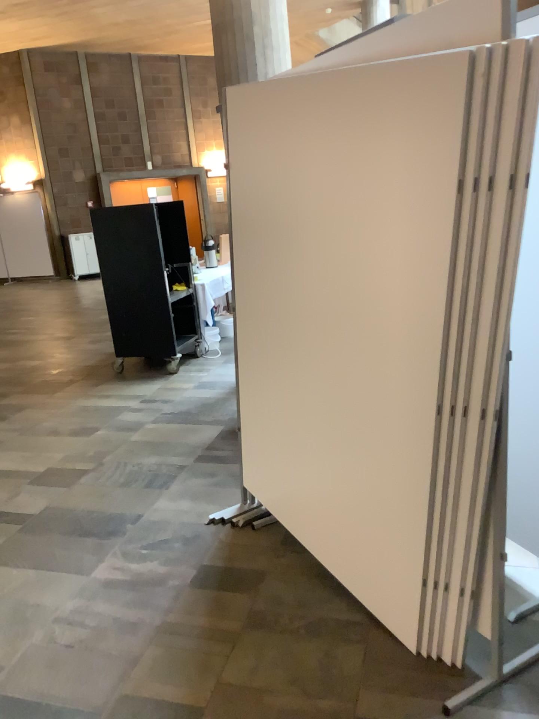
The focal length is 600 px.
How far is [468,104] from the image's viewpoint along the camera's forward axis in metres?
1.38

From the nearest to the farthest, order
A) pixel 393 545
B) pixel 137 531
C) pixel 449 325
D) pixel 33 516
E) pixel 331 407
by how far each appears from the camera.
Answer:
1. pixel 449 325
2. pixel 393 545
3. pixel 331 407
4. pixel 137 531
5. pixel 33 516

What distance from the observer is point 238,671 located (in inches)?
77.5

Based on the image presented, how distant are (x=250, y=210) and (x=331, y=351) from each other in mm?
673

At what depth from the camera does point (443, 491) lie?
1743 millimetres

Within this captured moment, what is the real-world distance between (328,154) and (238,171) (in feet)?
1.82

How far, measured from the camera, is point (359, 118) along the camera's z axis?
1687mm

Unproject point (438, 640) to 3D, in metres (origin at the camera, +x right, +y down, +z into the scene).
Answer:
(0.54, 0.91, 1.92)

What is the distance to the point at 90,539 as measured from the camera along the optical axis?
2.84 m

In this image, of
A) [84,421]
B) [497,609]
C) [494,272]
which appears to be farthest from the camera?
[84,421]

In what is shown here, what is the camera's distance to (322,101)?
181cm

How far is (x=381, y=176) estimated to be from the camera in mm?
1658

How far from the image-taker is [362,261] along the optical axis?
1.81 meters

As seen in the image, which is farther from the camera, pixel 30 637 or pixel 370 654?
pixel 30 637

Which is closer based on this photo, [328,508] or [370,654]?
[370,654]

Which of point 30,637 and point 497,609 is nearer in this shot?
point 497,609

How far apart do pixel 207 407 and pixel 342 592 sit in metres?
2.39

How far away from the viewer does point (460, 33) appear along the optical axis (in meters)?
1.48

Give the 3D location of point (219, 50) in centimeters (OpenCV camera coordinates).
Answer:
(-36, -213, 414)

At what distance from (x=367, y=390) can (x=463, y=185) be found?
0.72 meters

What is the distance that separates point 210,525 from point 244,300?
1108 millimetres

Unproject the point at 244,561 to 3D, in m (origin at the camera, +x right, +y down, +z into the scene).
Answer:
(-0.11, 0.88, 2.55)

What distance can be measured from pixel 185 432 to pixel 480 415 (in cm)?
272
